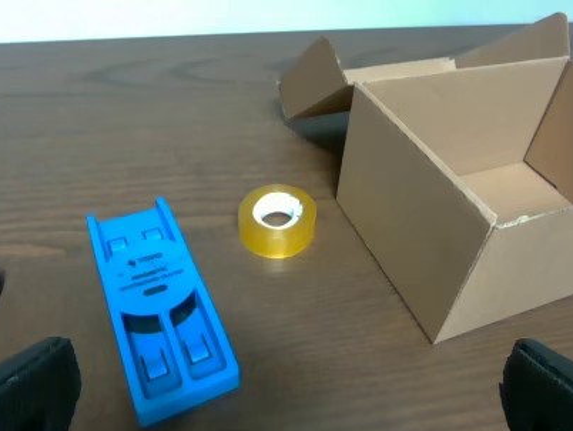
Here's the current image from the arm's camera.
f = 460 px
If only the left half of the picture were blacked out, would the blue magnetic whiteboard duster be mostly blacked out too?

yes

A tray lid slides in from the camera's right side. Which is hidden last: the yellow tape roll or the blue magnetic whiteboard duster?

the blue magnetic whiteboard duster

